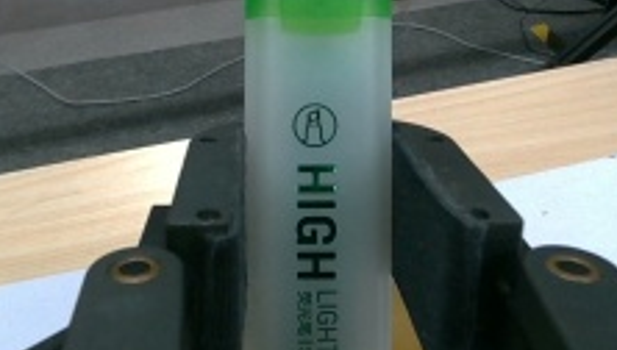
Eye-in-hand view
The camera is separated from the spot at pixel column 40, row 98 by 55.7 in.
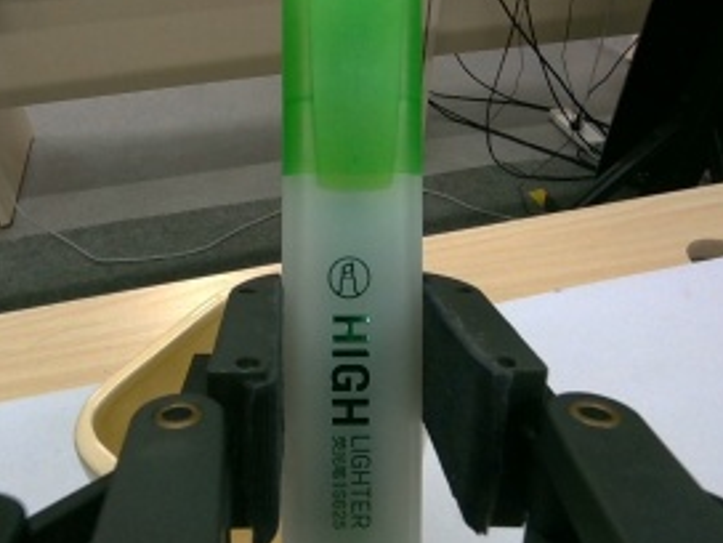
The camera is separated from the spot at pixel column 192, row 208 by 63.2 in.
